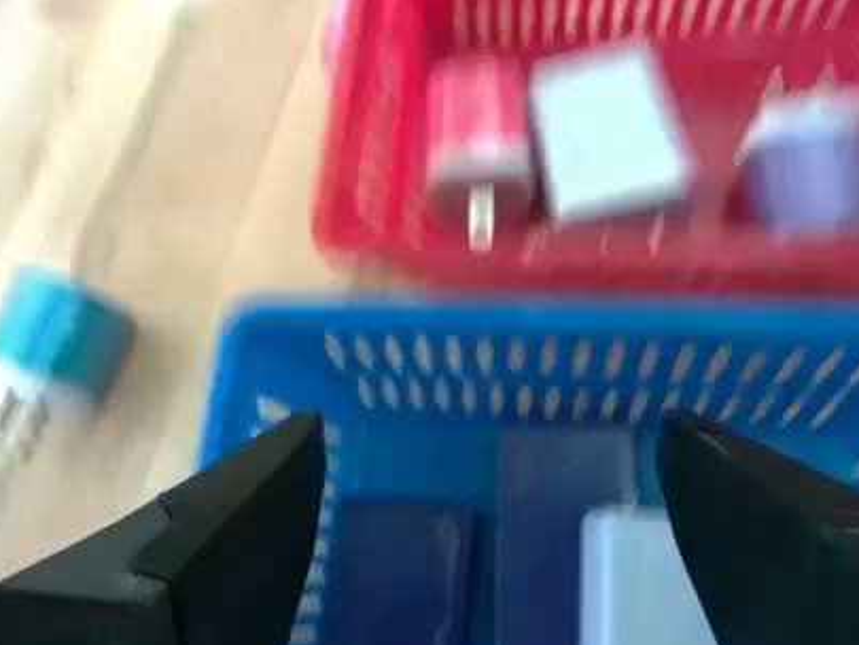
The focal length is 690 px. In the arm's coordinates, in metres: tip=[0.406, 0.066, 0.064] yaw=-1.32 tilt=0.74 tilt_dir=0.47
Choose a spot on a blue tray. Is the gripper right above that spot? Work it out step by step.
Blue tray: pixel (599, 336)
Going straight down, the gripper lands at: (525, 485)
Offset right in the image: about 0.019 m
Offset up in the image: about 0.024 m
Image right, in the arm's axes = (cos(yaw), sin(yaw)) = (cos(-1.32), sin(-1.32)) = (0.248, -0.969)
Image up, in the arm's axes = (-sin(yaw), cos(yaw)) = (0.969, 0.248)
Move = offset right * image right + offset up * image up = 0.019 * (0.248, -0.969) + 0.024 * (0.969, 0.248) = (0.028, -0.012) m
Target = tip + move = (0.406, 0.066) + (0.028, -0.012) = (0.434, 0.054) m
Distance to move = sqrt(0.028^2 + (-0.012)^2) = 0.030 m
Lined up (within 0.02 m)? 0.030 >= 0.02, so no
